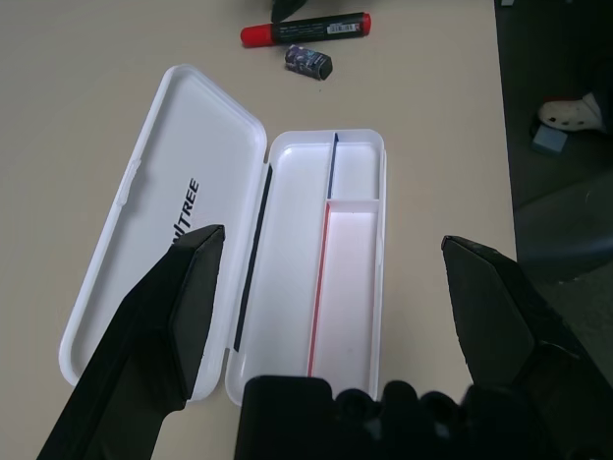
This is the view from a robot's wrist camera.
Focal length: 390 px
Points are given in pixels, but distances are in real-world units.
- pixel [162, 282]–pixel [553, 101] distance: 1341 mm
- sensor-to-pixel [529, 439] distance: 58 mm
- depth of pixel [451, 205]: 261 mm
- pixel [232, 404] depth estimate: 228 mm
